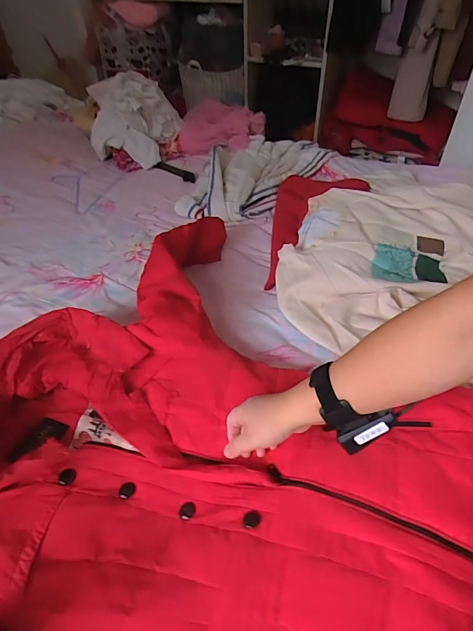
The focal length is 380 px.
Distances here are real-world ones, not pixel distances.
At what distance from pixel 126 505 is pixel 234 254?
2.024ft

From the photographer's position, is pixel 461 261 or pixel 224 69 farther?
pixel 224 69

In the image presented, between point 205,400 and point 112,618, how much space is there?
10.60 inches

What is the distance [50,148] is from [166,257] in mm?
925

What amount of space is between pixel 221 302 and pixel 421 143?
6.236 feet

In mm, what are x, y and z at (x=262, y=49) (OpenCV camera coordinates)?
(123, -1265, 1800)

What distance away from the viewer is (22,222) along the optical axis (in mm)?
1027

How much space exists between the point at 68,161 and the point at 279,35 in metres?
1.304

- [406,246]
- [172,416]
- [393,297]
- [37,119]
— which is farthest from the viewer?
[37,119]

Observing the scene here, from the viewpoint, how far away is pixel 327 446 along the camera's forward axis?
1.618ft

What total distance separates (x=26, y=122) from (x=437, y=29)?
5.656 feet

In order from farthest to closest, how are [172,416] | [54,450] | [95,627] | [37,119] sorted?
[37,119]
[172,416]
[54,450]
[95,627]

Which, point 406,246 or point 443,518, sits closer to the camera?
point 443,518

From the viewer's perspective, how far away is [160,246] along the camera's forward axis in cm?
69.3

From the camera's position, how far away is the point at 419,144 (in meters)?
2.080

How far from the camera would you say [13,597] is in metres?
0.386

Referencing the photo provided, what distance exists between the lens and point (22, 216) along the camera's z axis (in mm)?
1046

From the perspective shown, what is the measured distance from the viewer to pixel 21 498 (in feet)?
1.571

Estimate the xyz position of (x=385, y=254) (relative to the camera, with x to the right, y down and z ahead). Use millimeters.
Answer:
(323, -131, 817)

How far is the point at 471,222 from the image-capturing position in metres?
0.893

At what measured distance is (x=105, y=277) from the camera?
0.854m

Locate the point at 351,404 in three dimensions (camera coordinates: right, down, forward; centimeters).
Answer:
(11.9, 9.2, 39.1)
